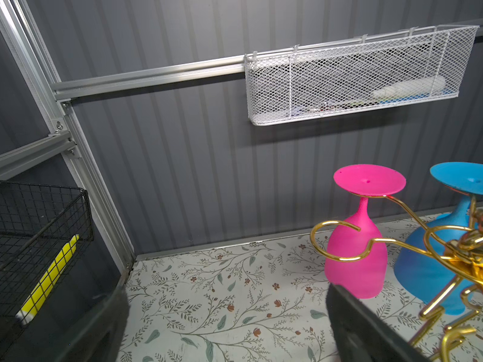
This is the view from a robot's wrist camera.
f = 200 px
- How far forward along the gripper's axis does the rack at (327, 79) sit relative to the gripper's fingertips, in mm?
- 353 mm
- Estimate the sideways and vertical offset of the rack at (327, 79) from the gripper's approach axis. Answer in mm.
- right 190 mm, then up 77 mm
